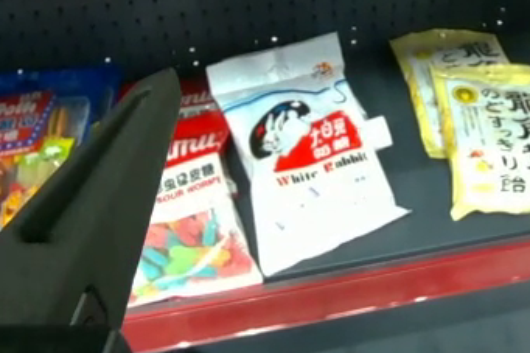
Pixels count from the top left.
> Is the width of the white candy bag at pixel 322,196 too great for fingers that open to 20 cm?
No.
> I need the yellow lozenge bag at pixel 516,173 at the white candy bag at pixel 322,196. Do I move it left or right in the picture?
left
